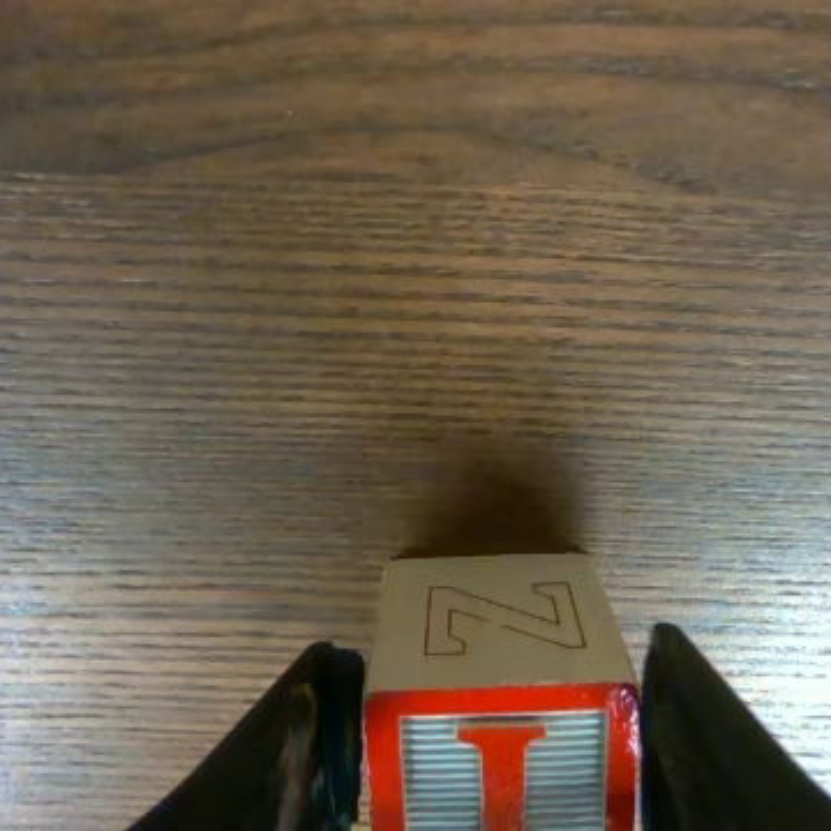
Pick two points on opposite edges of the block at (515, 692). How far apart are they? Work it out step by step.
Real size ≈ 2.9 cm
Edges: (368, 692), (635, 692)
Apparent size = 635 - 368 = 267 px
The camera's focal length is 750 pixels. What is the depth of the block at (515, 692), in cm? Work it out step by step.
Distance from the camera = focal length * real size / apparent size = 750 * 2.9 / 267 = 8.1 cm
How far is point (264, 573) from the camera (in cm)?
11.0
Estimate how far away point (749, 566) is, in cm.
11.1
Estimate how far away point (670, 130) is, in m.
0.094
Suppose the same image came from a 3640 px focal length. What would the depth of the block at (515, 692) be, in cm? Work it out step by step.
Distance from the camera = focal length * real size / apparent size = 3640 * 2.9 / 267 = 39.5 cm
